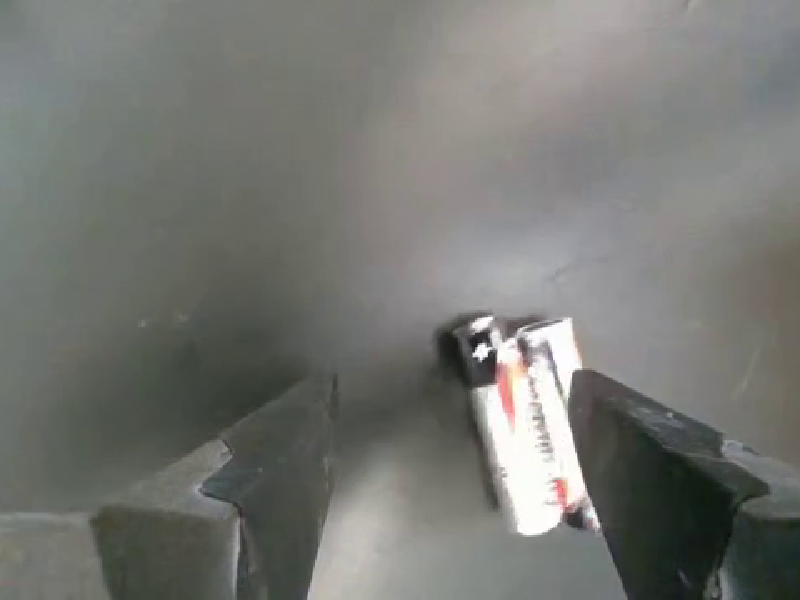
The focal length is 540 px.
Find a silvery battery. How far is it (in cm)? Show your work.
Position in the image: (507, 410)
Edge pixels: (480, 317), (542, 532)
Size in the image = √((542 - 480)² + (532 - 317)²) = 224 px
Actual size ≈ 5.8 cm
Depth = focal length × actual size / size in the image = 540 × 5.8 / 224 = 14.0 cm
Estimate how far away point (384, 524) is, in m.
0.138
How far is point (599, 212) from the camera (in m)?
0.153
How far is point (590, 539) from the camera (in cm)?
15.0
